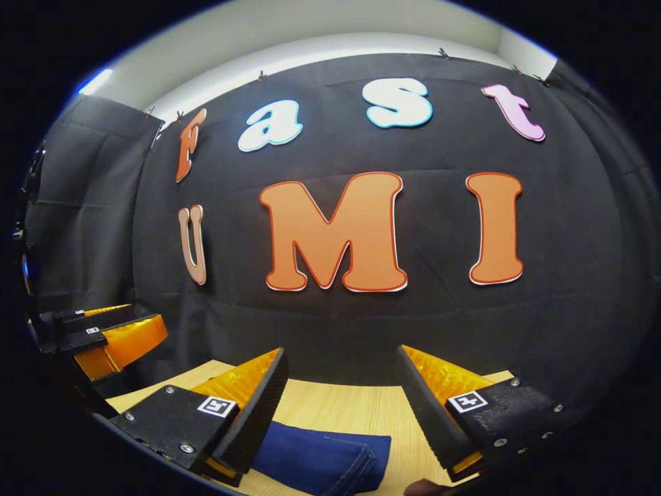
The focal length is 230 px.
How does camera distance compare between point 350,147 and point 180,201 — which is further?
point 180,201

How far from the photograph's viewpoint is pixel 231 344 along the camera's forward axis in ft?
2.163

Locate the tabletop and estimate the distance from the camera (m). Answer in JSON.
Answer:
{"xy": [334, 412], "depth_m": 0.434}

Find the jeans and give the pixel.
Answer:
[323,458]

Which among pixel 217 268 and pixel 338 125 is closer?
pixel 338 125

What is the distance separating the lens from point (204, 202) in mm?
663

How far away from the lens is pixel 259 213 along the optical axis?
0.585 meters

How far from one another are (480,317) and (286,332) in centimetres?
54.1

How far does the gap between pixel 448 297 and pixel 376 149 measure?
1.497ft

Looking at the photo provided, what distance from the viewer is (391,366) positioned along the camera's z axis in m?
0.519

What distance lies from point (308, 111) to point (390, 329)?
2.466ft

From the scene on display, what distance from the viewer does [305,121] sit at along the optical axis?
558mm

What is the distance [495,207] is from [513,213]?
0.205 feet

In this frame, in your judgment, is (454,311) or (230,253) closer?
(454,311)

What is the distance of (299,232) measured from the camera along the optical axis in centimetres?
54.5

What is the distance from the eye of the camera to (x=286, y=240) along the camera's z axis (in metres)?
0.556

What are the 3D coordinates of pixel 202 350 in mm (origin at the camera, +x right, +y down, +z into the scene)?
(-523, 468, 688)

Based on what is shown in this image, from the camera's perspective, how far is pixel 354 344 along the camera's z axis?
0.536 metres

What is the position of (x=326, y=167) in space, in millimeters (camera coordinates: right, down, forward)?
(-11, -237, 532)
